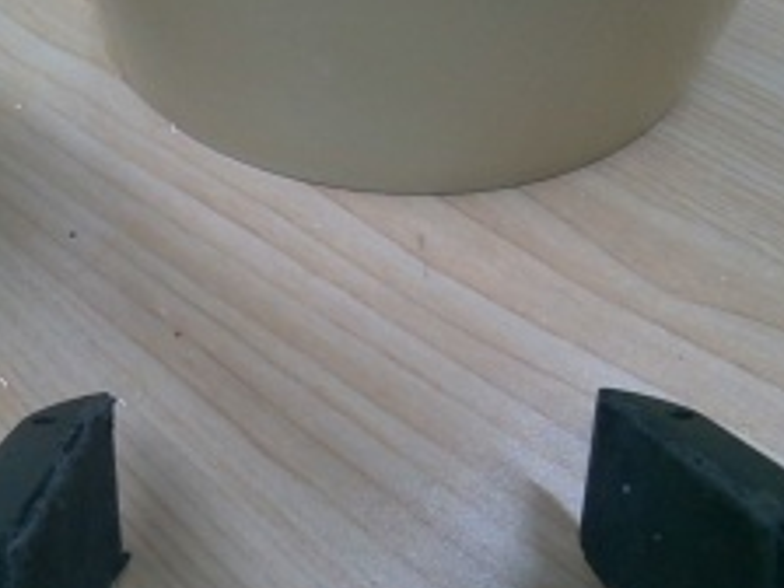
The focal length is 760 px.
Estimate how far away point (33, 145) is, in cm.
14.7
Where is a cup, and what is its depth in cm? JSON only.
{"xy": [404, 82], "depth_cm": 11.8}
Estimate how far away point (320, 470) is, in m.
0.112
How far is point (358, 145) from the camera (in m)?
0.130
